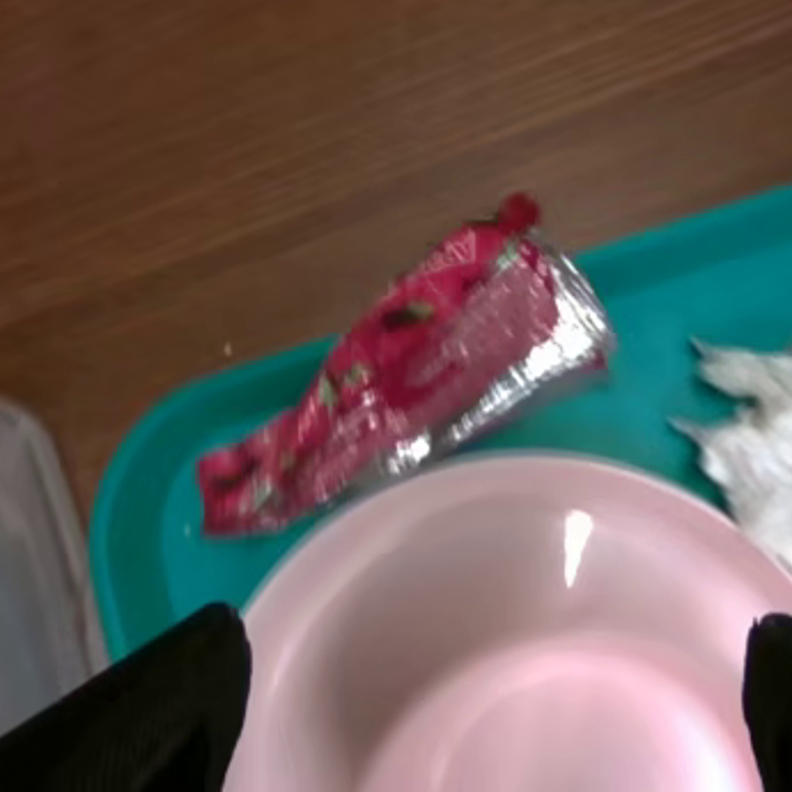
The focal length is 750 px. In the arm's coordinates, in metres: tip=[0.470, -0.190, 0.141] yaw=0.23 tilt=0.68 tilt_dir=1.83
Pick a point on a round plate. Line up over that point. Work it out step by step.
Round plate: at (501, 627)
Spot straight below the gripper: (506, 591)
Offset right in the image ≈ -0.001 m
Offset up in the image ≈ -0.010 m
Image right, in the arm's axes = (cos(yaw), sin(yaw)) = (cos(0.23), sin(0.23)) = (0.974, 0.228)
Image up, in the arm's axes = (-sin(yaw), cos(yaw)) = (-0.228, 0.974)
Move = offset right * image right + offset up * image up = -0.001 * (0.974, 0.228) + (-0.010) * (-0.228, 0.974) = (0.001, -0.010) m
New position = tip + move = (0.470, -0.190) + (0.001, -0.010) = (0.471, -0.200) m
Distance to move = sqrt(0.001^2 + (-0.010)^2) = 0.010 m
Lined up before moving (within 0.02 m)? 0.010 < 0.02, so yes
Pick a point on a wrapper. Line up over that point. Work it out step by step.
Wrapper: at (485, 331)
Spot straight below the gripper: (506, 591)
Offset right in the image ≈ -0.006 m
Offset up in the image ≈ 0.074 m
Image right, in the arm's axes = (cos(yaw), sin(yaw)) = (cos(0.23), sin(0.23)) = (0.974, 0.228)
Image up, in the arm's axes = (-sin(yaw), cos(yaw)) = (-0.228, 0.974)
Move = offset right * image right + offset up * image up = -0.006 * (0.974, 0.228) + 0.074 * (-0.228, 0.974) = (-0.023, 0.071) m
New position = tip + move = (0.470, -0.190) + (-0.023, 0.071) = (0.447, -0.119) m
Distance to move = sqrt((-0.023)^2 + 0.071^2) = 0.075 m
Lined up before moving (within 0.02 m)? 0.075 >= 0.02, so no
